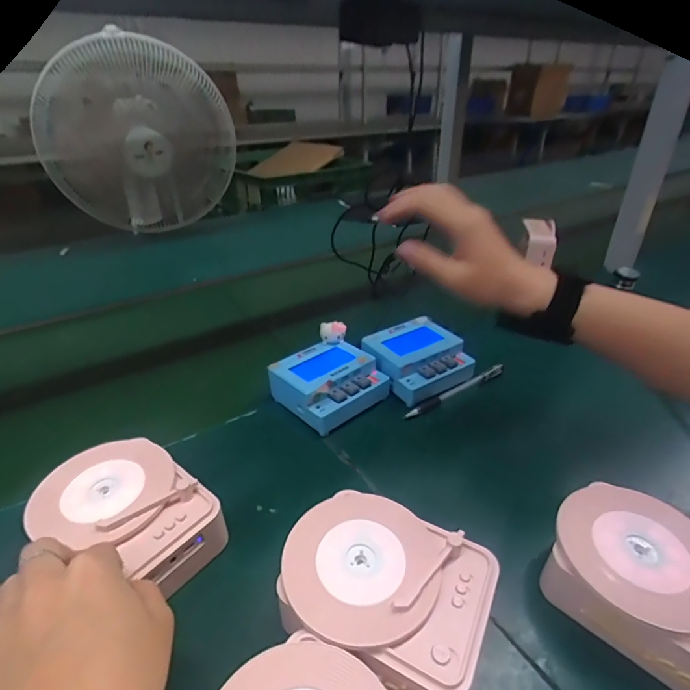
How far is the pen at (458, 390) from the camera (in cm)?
50.5
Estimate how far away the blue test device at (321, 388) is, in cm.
48.8
